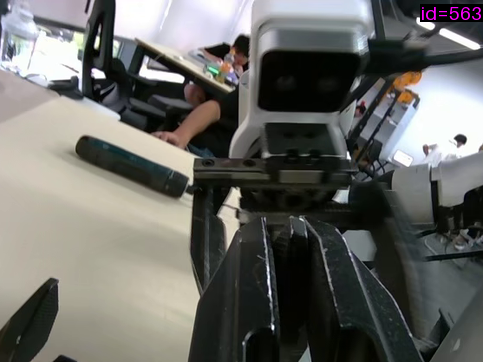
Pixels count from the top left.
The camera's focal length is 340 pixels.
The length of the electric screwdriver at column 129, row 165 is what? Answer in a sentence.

The span of the electric screwdriver at column 129, row 165 along its longest direction is 0.169 meters.

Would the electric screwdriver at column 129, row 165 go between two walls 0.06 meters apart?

yep

